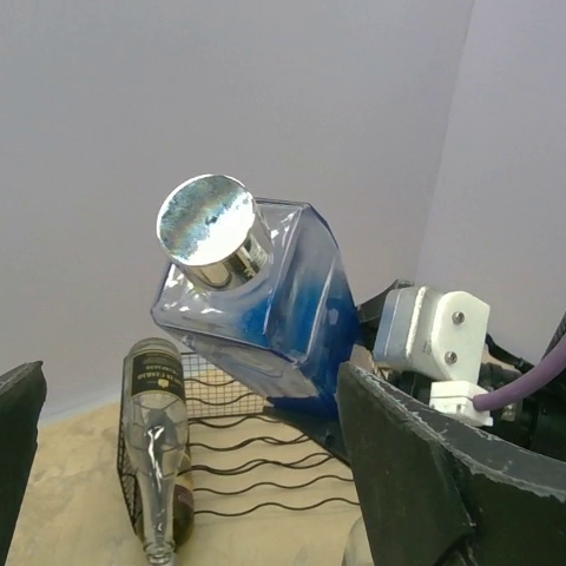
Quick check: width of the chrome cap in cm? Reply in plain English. The true width of the chrome cap is 3.2 cm.
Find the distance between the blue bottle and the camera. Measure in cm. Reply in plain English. In this image, the depth of the blue bottle is roughly 18.1 cm.
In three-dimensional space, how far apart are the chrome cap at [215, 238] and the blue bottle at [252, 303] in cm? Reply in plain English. Taking depth into account, the chrome cap at [215, 238] and the blue bottle at [252, 303] are 3.2 cm apart.
